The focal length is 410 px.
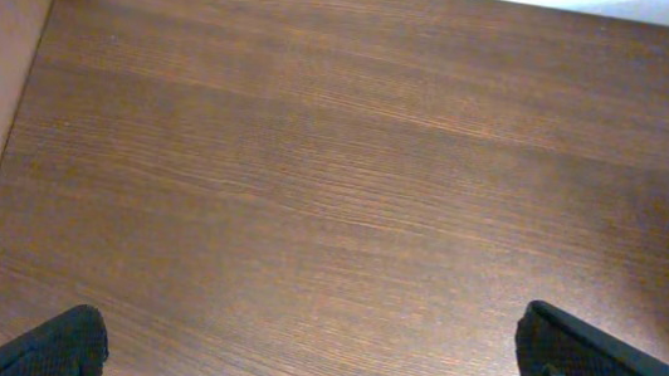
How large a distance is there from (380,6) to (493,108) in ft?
0.50

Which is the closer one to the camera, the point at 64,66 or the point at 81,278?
the point at 81,278

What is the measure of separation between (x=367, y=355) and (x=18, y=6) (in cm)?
47.0

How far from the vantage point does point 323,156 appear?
1.290ft

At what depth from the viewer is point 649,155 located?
1.290ft

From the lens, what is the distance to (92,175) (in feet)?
1.28

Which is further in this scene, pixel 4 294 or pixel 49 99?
pixel 49 99

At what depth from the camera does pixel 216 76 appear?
0.41m

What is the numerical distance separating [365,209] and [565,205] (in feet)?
0.61

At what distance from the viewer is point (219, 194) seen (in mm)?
388

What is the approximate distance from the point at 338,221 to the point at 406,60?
0.570 ft

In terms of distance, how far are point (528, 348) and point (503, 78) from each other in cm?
36.4

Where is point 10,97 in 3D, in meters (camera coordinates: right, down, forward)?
(-0.325, -0.091, 0.393)

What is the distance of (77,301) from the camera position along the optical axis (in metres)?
0.37

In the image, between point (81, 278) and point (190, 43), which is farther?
point (190, 43)

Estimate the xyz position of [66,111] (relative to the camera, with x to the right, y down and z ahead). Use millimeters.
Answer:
(-272, -78, 400)

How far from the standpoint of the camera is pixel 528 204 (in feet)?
1.27

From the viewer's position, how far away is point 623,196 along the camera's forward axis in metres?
0.39

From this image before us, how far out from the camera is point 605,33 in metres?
0.41

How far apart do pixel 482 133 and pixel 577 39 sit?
0.460 feet

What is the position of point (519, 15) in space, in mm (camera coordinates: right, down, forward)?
(187, -174, 415)
